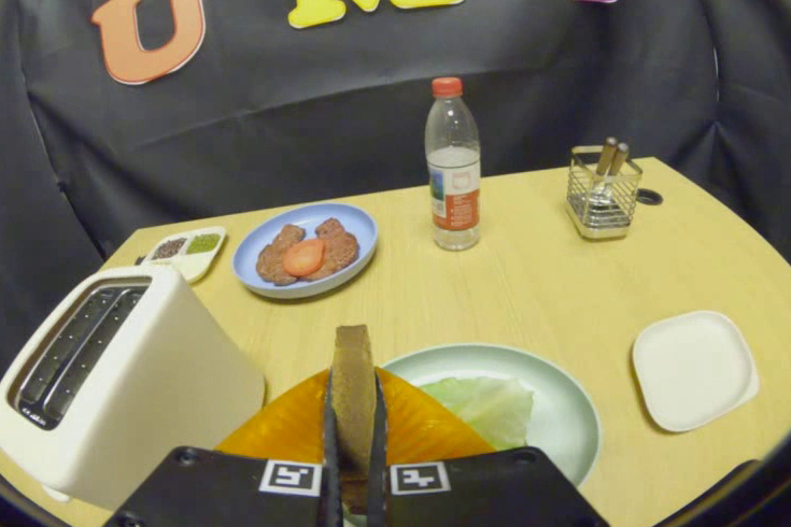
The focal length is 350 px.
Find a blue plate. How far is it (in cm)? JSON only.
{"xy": [357, 225], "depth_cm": 51.7}
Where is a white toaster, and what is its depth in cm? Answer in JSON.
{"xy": [125, 385], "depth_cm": 12.5}
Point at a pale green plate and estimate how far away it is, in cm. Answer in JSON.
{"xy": [569, 412], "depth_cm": 18.8}
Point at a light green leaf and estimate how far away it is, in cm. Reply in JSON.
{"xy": [484, 408], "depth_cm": 21.7}
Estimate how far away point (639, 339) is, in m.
0.23
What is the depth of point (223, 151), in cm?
71.2
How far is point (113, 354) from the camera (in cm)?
13.5
